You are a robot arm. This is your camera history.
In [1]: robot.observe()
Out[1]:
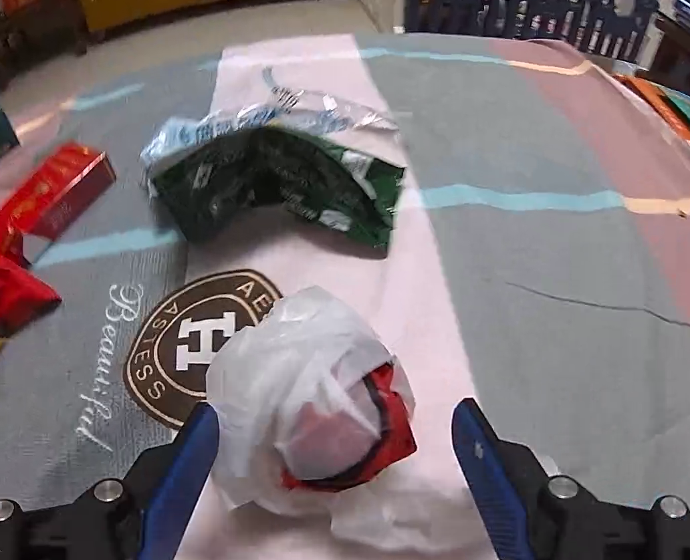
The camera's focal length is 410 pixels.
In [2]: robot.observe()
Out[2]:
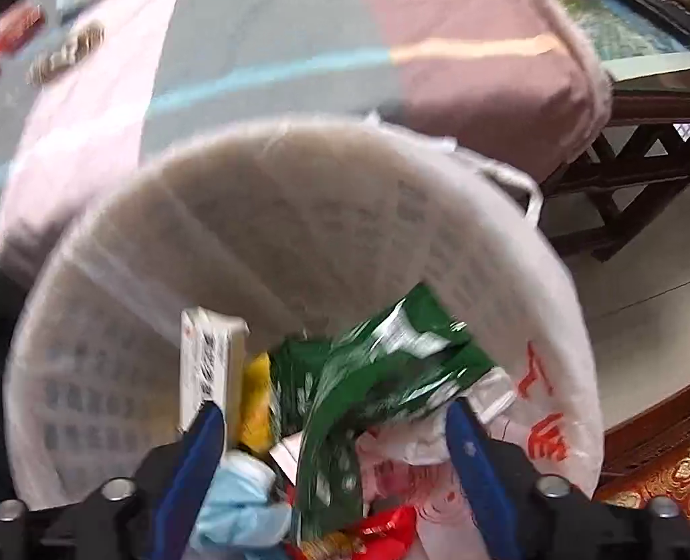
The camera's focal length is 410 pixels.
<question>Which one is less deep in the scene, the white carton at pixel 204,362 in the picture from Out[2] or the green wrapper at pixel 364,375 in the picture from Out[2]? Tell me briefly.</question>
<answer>Pretty sure it's the green wrapper.</answer>
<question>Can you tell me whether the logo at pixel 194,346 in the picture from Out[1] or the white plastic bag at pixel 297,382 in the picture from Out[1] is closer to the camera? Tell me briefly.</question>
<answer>The white plastic bag, by the look of it.</answer>
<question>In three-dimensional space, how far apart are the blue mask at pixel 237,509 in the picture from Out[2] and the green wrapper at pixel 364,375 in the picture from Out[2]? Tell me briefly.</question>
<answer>About 10.8 centimeters apart.</answer>
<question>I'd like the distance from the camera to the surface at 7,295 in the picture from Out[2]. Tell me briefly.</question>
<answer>23.4 centimeters from the camera.</answer>
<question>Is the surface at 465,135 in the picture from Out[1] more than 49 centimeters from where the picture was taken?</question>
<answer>no</answer>
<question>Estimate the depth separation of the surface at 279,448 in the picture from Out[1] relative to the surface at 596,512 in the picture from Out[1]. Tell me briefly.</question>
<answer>I'd say 4.8 centimeters.</answer>
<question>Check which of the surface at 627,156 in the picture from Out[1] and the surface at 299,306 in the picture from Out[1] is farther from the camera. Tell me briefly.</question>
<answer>The surface at 627,156 in the picture from Out[1] is the farther one.</answer>
